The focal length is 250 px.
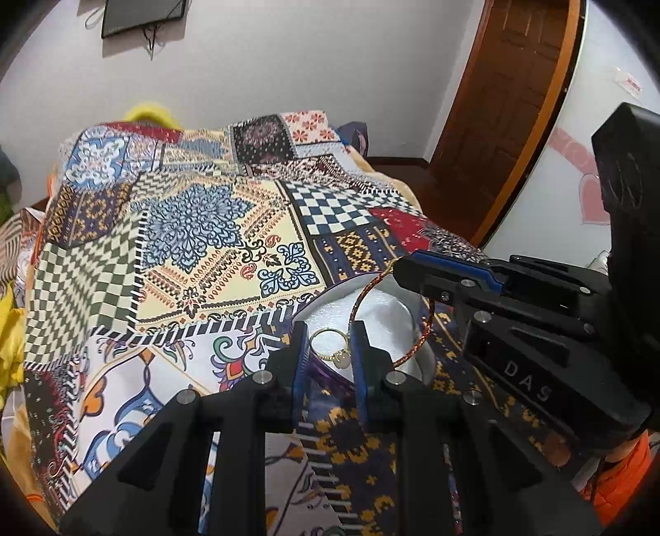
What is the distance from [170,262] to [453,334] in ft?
0.870

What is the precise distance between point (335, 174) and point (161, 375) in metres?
0.500

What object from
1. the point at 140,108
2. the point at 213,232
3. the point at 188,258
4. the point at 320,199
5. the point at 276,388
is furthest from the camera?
the point at 140,108

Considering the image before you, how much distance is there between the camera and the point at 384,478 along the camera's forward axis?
11.5 centimetres

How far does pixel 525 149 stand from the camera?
0.744m

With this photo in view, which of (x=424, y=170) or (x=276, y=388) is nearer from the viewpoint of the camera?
(x=276, y=388)

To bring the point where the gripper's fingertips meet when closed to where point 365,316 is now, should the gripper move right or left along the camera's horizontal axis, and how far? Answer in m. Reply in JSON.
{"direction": "right", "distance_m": 0.026}

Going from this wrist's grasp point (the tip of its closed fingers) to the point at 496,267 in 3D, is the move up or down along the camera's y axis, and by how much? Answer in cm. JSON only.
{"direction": "up", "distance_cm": 3.4}

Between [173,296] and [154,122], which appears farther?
[154,122]

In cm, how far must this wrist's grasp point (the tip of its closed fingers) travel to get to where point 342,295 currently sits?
5.9

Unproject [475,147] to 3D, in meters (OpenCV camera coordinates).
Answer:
(1.068, -0.878, 1.503)

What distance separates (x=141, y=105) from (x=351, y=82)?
1.165 metres

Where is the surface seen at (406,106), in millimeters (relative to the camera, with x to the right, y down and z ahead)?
(552, -1155, 1518)

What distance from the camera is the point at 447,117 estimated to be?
1637 millimetres

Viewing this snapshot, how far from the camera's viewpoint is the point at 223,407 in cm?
6.5

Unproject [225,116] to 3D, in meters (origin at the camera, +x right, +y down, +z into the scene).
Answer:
(-0.543, -0.767, 1.053)

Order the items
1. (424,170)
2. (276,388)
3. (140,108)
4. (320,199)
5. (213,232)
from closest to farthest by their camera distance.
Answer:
(276,388)
(213,232)
(320,199)
(140,108)
(424,170)

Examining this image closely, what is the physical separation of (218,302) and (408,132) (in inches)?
78.27

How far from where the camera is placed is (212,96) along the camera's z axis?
3.072ft

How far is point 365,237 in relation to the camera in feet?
0.867

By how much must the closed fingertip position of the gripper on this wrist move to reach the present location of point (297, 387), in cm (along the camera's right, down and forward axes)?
(-1.1, 0.6, -5.3)

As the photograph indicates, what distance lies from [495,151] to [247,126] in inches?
63.76

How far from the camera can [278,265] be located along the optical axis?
224 mm

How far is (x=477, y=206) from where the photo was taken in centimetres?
161.6

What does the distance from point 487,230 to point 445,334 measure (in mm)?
1105

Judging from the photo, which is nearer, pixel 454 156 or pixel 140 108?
pixel 140 108

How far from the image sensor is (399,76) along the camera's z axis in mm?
1290
